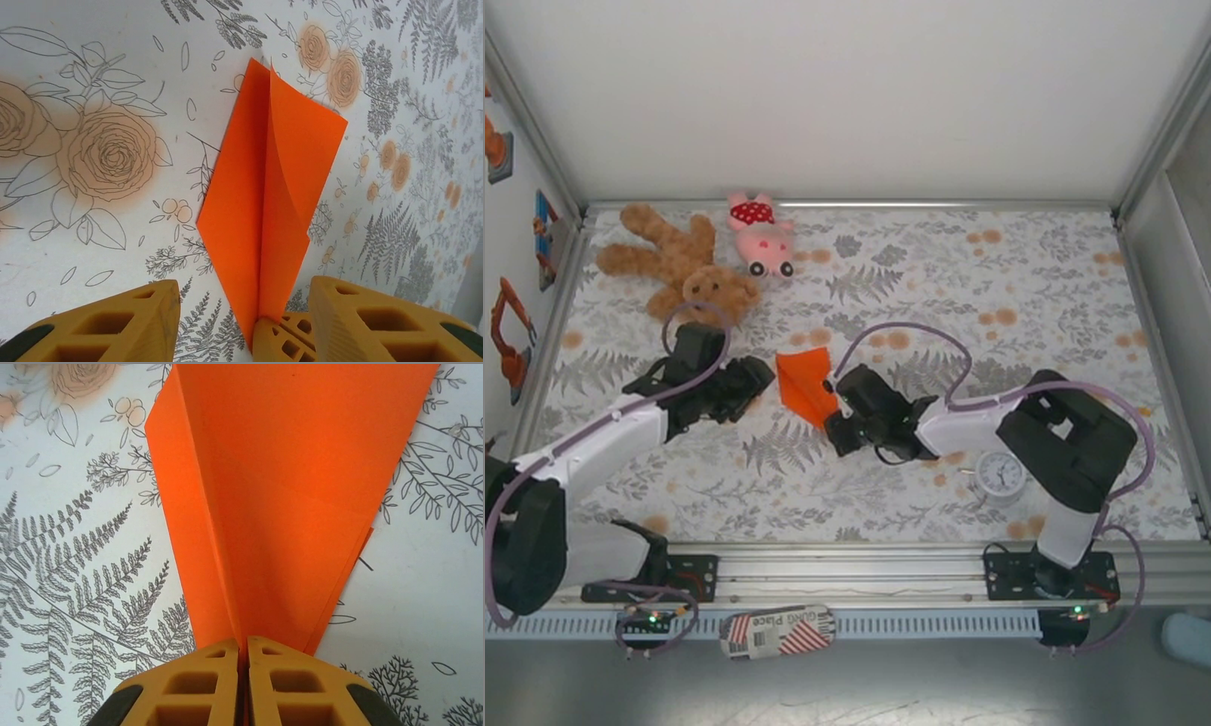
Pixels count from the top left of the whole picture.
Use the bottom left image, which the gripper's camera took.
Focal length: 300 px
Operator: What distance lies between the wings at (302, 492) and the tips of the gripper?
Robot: The wings at (302, 492) is 2.2 in away.
